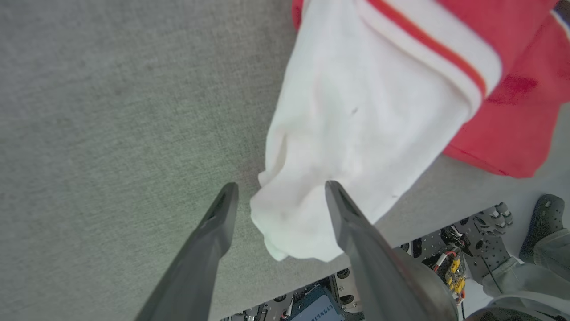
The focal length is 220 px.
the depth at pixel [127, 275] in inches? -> ~5.2 inches
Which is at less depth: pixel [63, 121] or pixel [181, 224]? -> pixel [63, 121]
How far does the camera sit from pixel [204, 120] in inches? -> ~4.4 inches
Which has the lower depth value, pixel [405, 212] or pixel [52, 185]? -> pixel [52, 185]
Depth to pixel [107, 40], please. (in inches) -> ~3.7 inches
